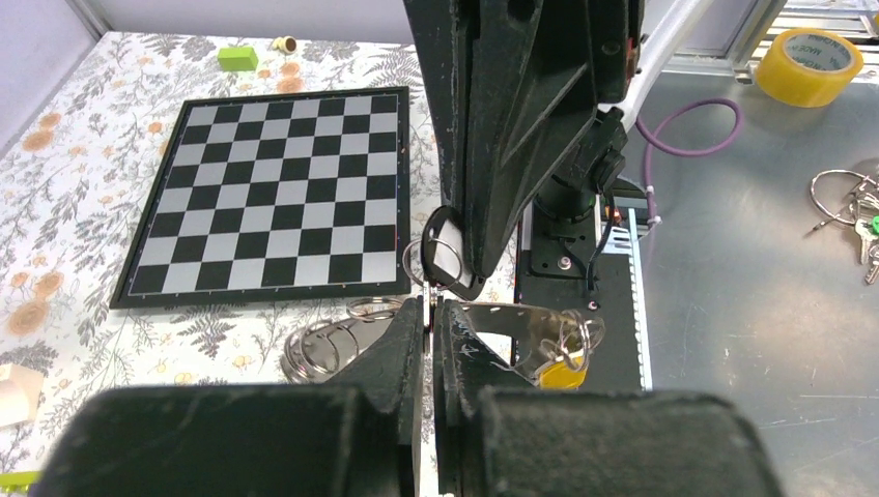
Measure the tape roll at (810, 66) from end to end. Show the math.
Real size: about 10.5 cm
Edge pixels: (771, 44), (842, 89)
Apparent size = sqrt((842 - 771)^2 + (89 - 44)^2) = 84 px
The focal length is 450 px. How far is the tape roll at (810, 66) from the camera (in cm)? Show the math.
Distance from the camera = focal length * real size / apparent size = 450 * 10.5 / 84 = 56.2 cm
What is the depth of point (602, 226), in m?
0.515
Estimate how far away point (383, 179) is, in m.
0.535
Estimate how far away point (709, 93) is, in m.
0.618
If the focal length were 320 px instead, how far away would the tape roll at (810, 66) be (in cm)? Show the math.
Distance from the camera = focal length * real size / apparent size = 320 * 10.5 / 84 = 40.0 cm
